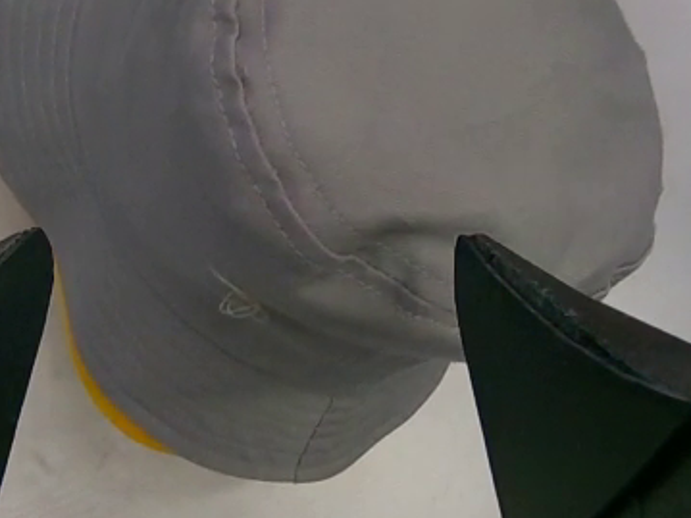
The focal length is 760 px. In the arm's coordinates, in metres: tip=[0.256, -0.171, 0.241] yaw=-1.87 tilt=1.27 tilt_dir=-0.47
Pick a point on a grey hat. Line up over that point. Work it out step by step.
Grey hat: at (278, 62)
Spot straight below the gripper: (106, 312)
Offset right in the picture ≈ 0.005 m
Offset up in the picture ≈ 0.041 m
Picture right, in the arm's axes = (cos(yaw), sin(yaw)) = (cos(-1.87), sin(-1.87)) = (-0.295, -0.956)
Picture up, in the arm's axes = (-sin(yaw), cos(yaw)) = (0.956, -0.295)
Move = offset right · picture right + offset up · picture up = 0.005 · (-0.295, -0.956) + 0.041 · (0.956, -0.295) = (0.038, -0.017) m
Goal = tip + move = (0.256, -0.171) + (0.038, -0.017) = (0.294, -0.188) m
Distance to move = √(0.038² + (-0.017)²) = 0.042 m
Already lined up (within 0.02 m)? 0.042 ≥ 0.02, so no
